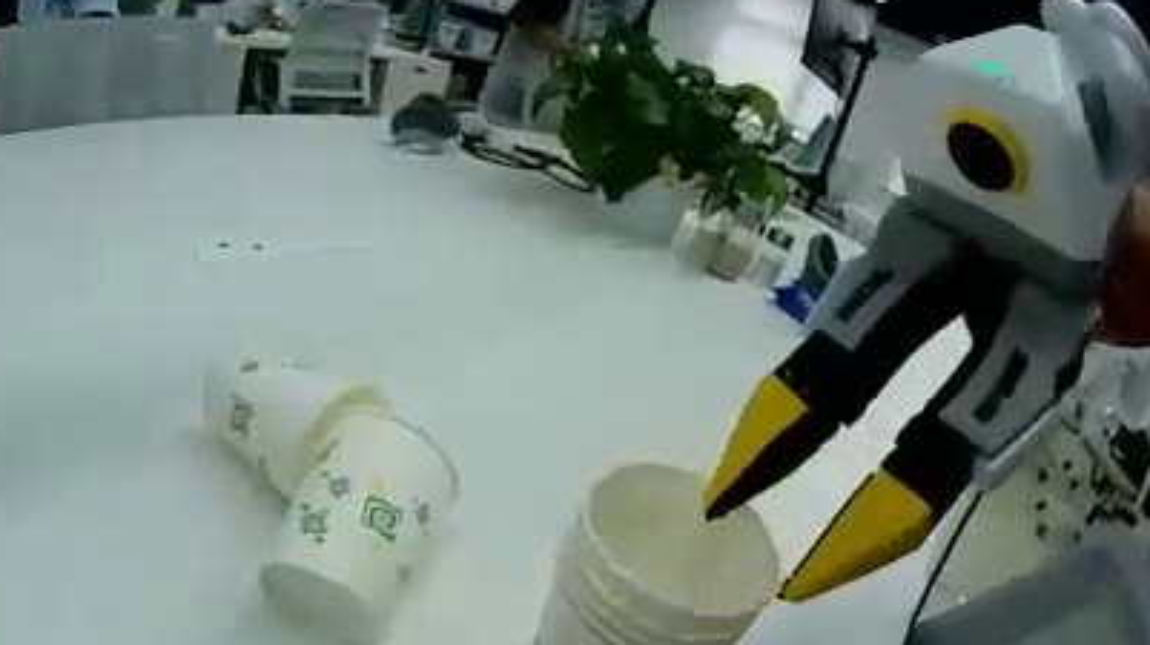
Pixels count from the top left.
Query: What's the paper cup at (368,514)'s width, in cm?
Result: 6.1
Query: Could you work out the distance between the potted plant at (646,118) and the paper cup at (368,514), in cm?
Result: 66.8
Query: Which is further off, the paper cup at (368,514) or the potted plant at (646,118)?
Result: potted plant
